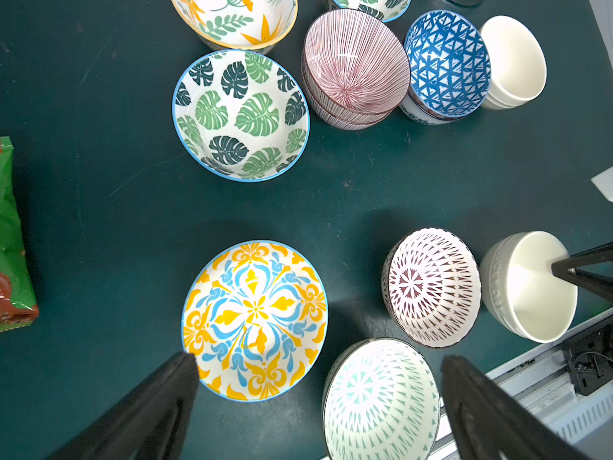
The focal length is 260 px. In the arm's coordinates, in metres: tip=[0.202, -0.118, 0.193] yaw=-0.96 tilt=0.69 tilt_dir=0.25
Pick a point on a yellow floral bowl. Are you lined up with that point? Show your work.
Yellow floral bowl: pixel (253, 319)
Where the gripper would land if it went straight down: (270, 306)
Gap right in the image ≈ -0.016 m
Gap up in the image ≈ -0.011 m
Image right, in the arm's axes = (cos(yaw), sin(yaw)) = (cos(-0.96), sin(-0.96)) = (0.574, -0.819)
Image up, in the arm's axes = (-sin(yaw), cos(yaw)) = (0.819, 0.574)
Move = gap right · image right + gap up · image up = -0.016 · (0.574, -0.819) + (-0.011) · (0.819, 0.574) = (-0.018, 0.007) m
Goal = tip + move = (0.202, -0.118) + (-0.018, 0.007) = (0.184, -0.111) m
Length of the move = √((-0.018)² + 0.007²) = 0.019 m
Lined up (within 0.02 m)? 0.019 < 0.02, so yes
